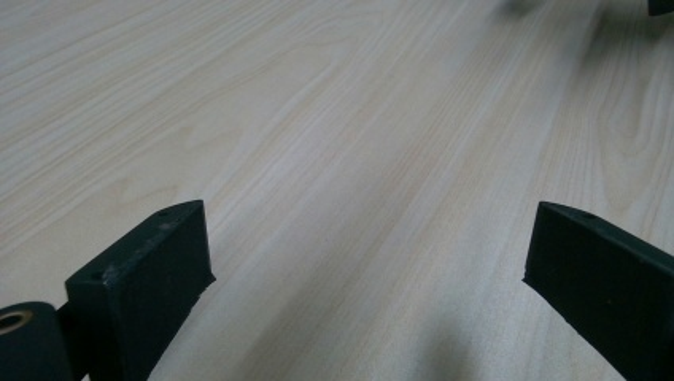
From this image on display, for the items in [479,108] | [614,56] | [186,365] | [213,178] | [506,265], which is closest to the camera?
[186,365]

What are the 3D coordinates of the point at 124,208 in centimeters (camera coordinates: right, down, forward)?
(-8.7, 0.8, 14.1)

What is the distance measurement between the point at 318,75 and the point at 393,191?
0.087 metres

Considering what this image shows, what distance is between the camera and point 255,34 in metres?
0.217

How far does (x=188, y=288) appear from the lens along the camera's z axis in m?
0.078

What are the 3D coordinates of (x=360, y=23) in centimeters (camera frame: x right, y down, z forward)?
(1.6, -11.1, 22.8)

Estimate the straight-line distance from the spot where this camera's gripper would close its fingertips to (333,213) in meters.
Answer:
0.032

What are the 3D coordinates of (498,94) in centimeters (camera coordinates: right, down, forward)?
(9.0, -5.3, 18.9)

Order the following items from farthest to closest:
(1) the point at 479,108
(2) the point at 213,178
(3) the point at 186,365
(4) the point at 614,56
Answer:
1. (4) the point at 614,56
2. (1) the point at 479,108
3. (2) the point at 213,178
4. (3) the point at 186,365

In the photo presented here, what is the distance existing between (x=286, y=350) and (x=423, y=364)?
4.4cm

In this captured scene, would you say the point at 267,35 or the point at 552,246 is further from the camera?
the point at 267,35

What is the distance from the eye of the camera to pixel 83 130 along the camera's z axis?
16.6 cm

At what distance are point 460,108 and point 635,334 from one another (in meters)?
0.137

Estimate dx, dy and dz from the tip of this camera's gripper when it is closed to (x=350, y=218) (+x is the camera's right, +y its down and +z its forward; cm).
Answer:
(-0.5, 0.5, 2.9)

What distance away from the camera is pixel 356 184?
151 millimetres

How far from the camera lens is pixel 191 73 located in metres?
0.193

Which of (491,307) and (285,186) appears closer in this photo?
(491,307)

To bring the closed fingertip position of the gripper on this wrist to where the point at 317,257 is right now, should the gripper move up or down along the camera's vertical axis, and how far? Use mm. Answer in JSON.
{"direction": "down", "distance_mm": 19}

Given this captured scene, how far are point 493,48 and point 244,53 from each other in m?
0.155

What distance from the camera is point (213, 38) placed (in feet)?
0.701

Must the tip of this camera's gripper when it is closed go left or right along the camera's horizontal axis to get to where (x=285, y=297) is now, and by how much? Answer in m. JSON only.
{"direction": "left", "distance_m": 0.028}

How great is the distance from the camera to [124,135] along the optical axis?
0.164m

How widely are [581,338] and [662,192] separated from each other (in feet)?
0.288

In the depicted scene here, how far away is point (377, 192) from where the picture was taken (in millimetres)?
149

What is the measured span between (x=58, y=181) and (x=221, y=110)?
0.255 ft

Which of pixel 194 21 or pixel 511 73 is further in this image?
pixel 194 21

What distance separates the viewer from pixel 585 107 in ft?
0.607
